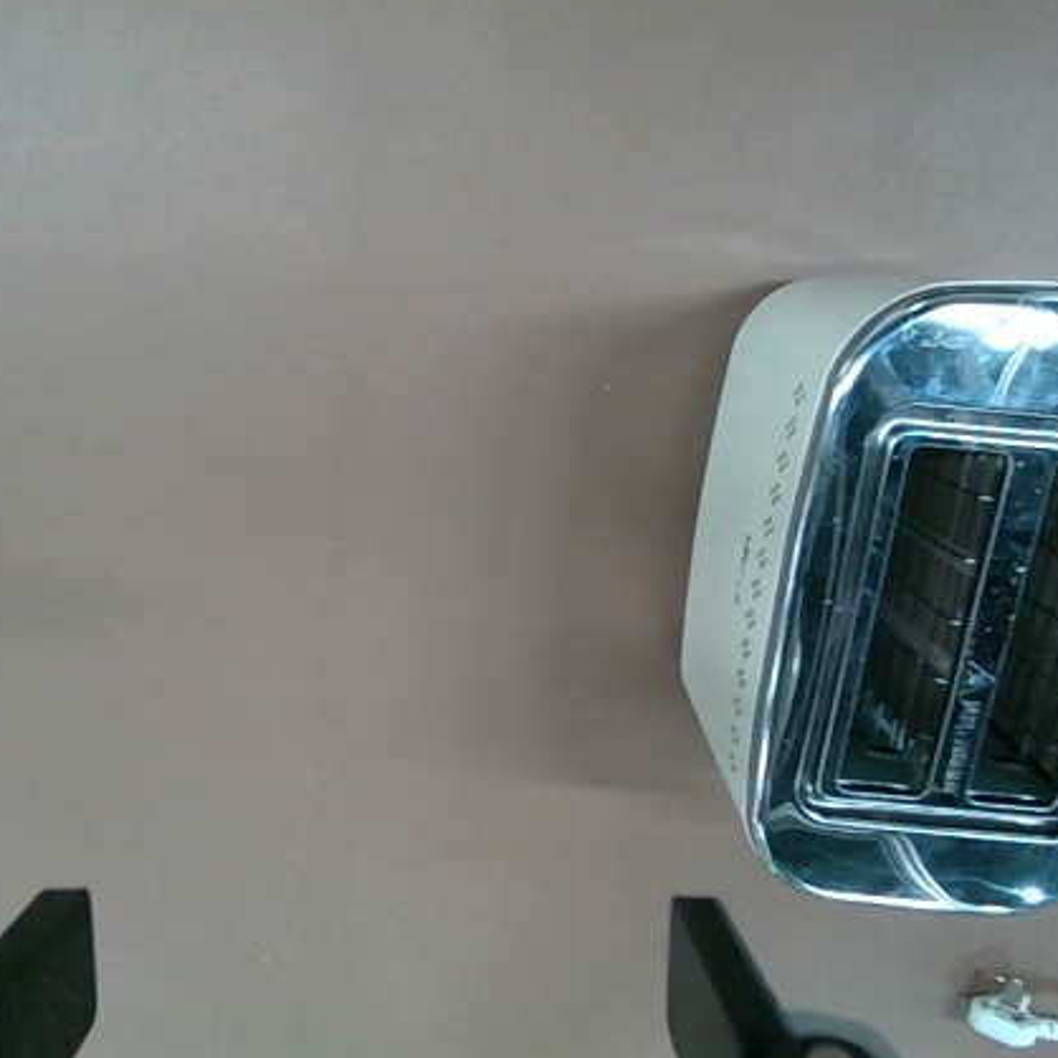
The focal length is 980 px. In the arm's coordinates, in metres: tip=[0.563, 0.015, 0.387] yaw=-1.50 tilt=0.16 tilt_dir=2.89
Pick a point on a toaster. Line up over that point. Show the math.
Toaster: at (968, 492)
Going straight down, the gripper lands at: (464, 479)
Error right in the image ≈ 0.192 m
Error up in the image ≈ 0.027 m
Image right, in the arm's axes = (cos(yaw), sin(yaw)) = (cos(-1.50), sin(-1.50)) = (0.071, -0.997)
Image up, in the arm's axes = (-sin(yaw), cos(yaw)) = (0.997, 0.071)
Move = error right × image right + error up × image up = 0.192 × (0.071, -0.997) + 0.027 × (0.997, 0.071) = (0.041, -0.190) m
Goal = tip + move = (0.563, 0.015) + (0.041, -0.190) = (0.604, -0.175) m
Length of the move = √(0.041² + (-0.190)²) = 0.194 m
Lined up before the move (within 0.02 m)? 0.194 ≥ 0.02, so no
